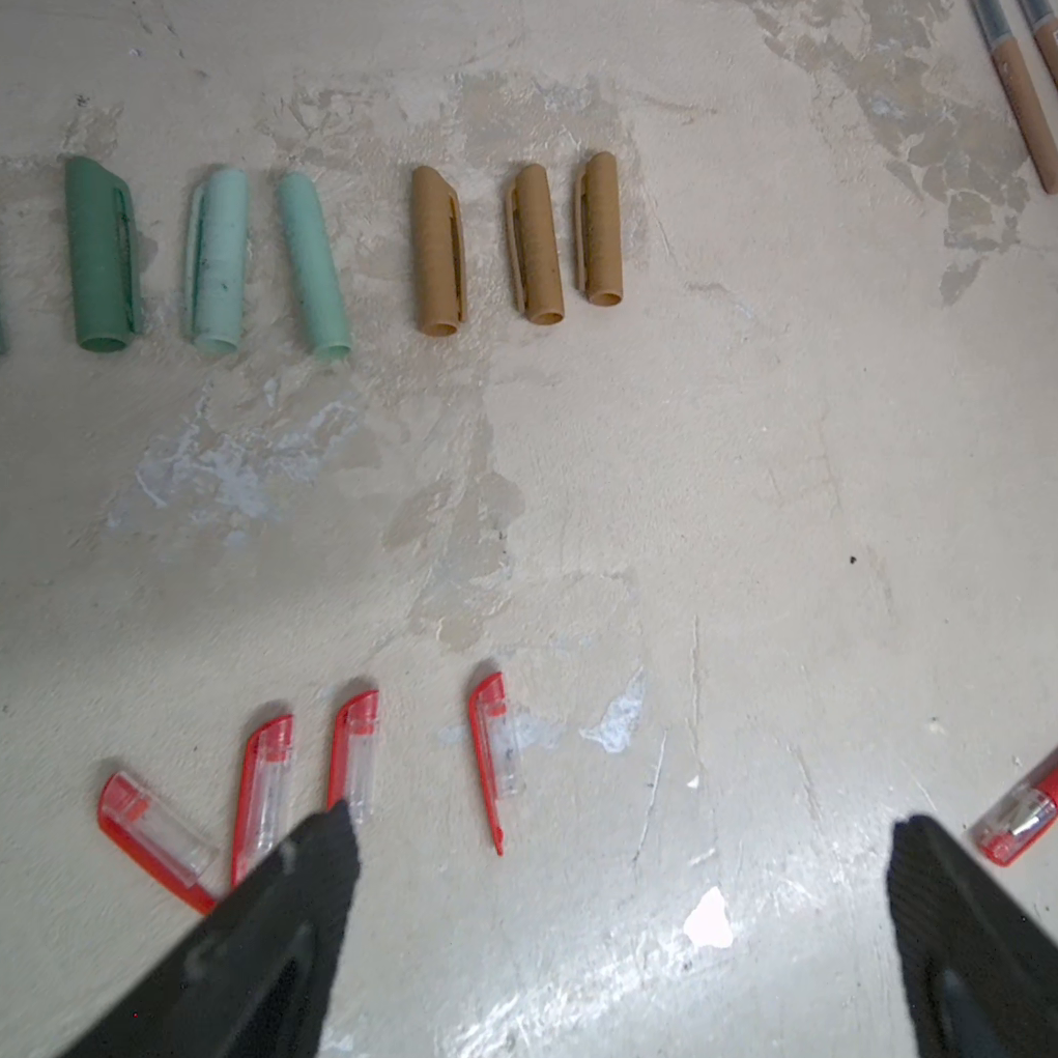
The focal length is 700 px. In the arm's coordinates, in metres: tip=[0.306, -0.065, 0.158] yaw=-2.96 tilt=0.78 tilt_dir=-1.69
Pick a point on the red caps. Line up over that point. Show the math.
Red caps: at (352, 752)
Going straight down, the gripper lands at: (491, 748)
Error right in the image ~ -0.043 m
Error up in the image ~ 0.001 m
Image right, in the arm's axes = (cos(yaw), sin(yaw)) = (cos(-2.96), sin(-2.96)) = (-0.984, -0.181)
Image up, in the arm's axes = (-sin(yaw), cos(yaw)) = (0.181, -0.984)
Move = error right * image right + error up * image up = -0.043 * (-0.984, -0.181) + 0.001 * (0.181, -0.984) = (0.042, 0.007) m
New position = tip + move = (0.306, -0.065) + (0.042, 0.007) = (0.348, -0.058) m
Length of the move = sqrt(0.042**2 + 0.007**2) = 0.043 m
Lined up already (within 0.02 m)? 0.043 >= 0.02, so no
